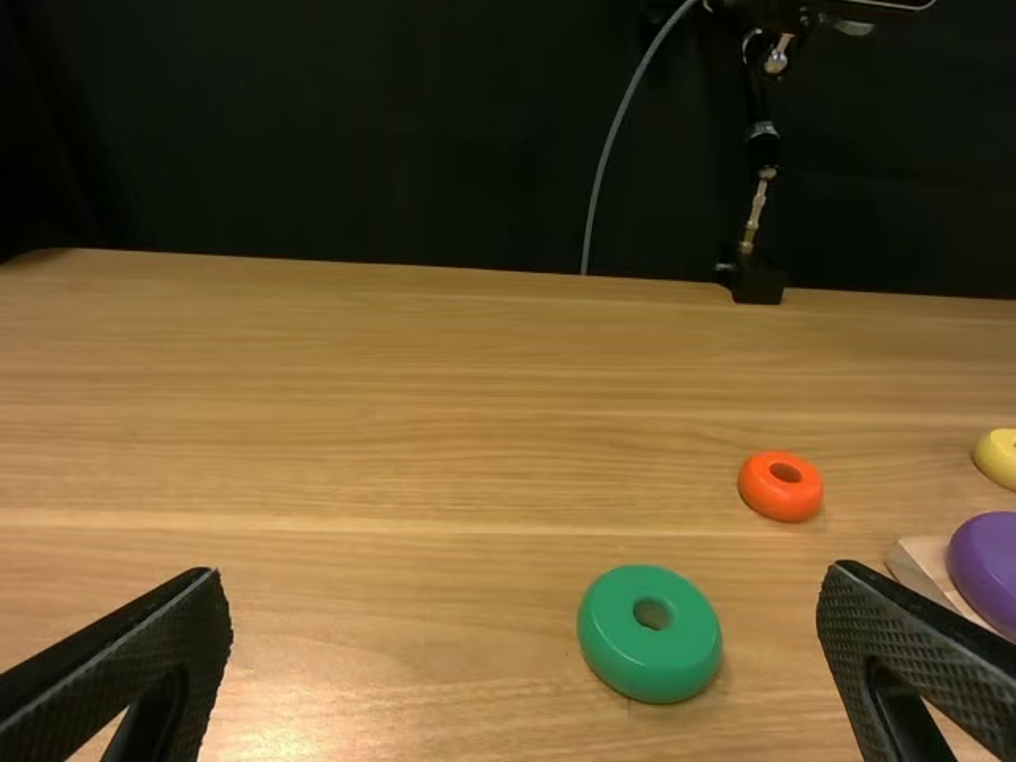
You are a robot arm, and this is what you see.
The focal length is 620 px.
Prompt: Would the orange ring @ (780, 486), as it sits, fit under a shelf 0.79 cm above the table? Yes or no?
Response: no

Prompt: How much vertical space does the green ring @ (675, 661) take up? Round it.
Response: It stands 2 cm high.

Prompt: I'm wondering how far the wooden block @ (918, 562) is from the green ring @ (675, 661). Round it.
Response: Around 14 cm.

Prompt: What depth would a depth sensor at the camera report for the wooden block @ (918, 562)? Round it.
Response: Close to 29 cm.

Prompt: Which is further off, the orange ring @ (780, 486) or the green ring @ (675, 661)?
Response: That's the orange ring.

